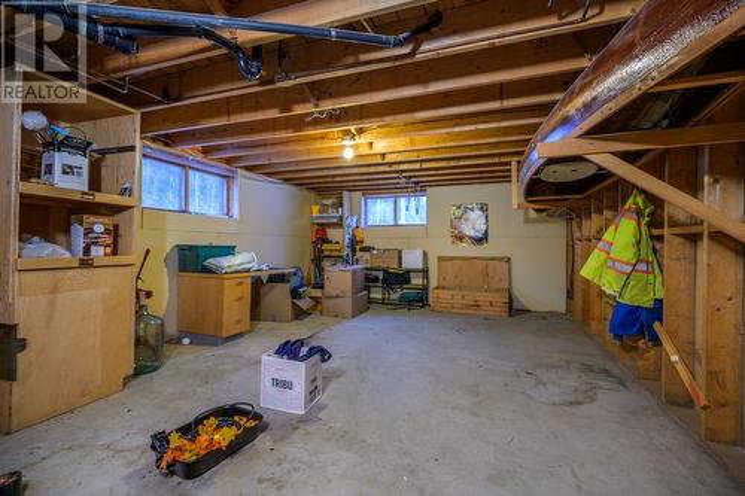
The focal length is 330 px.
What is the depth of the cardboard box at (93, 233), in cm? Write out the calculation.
Edge pixels: (70, 235), (116, 235)
Actual span ~ 32.6 cm
Span in pixels = 116 - 70 = 46 px
Distance from the camera = focal length * actual span / span in pixels = 330 * 32.6 / 46 = 233.9 cm
